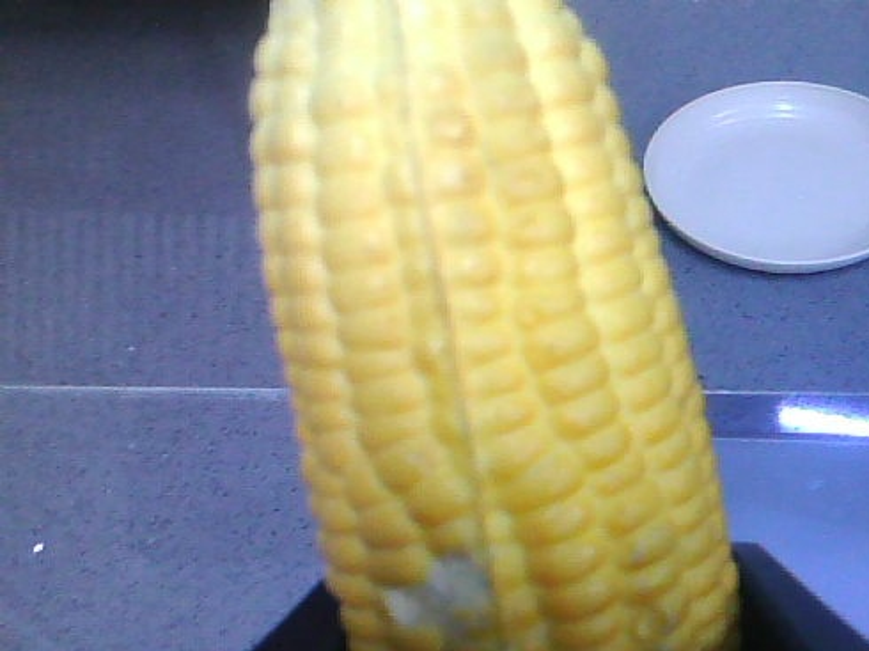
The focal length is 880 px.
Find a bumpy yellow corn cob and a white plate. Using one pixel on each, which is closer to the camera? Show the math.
Bumpy yellow corn cob: at (509, 470), depth ≈ 8.7 cm
White plate: at (777, 176), depth ≈ 66.7 cm
Comparison: 8.7 < 66.7
Closer: bumpy yellow corn cob
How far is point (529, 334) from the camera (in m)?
0.086
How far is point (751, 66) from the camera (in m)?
0.767
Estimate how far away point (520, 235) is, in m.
0.086
